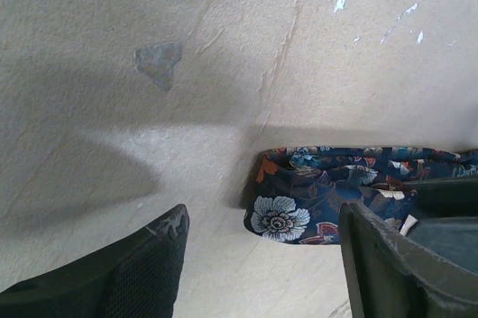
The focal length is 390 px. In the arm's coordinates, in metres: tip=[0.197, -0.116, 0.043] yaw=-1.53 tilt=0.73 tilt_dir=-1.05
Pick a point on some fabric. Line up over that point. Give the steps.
Fabric: pixel (313, 178)
Going straight down, the gripper lands at: (224, 170)
Offset right in the picture: about 0.033 m
Offset up in the picture: about -0.005 m
Picture right, in the arm's axes = (cos(yaw), sin(yaw)) = (cos(-1.53), sin(-1.53)) = (0.041, -0.999)
Picture up, in the arm's axes = (-sin(yaw), cos(yaw)) = (0.999, 0.041)
Move = offset right * picture right + offset up * picture up = 0.033 * (0.041, -0.999) + (-0.005) * (0.999, 0.041) = (-0.004, -0.033) m
New position = tip + move = (0.197, -0.116) + (-0.004, -0.033) = (0.193, -0.149) m
Distance to move = sqrt((-0.004)^2 + (-0.033)^2) = 0.033 m
Already lined up (within 0.02 m)? 0.033 >= 0.02, so no
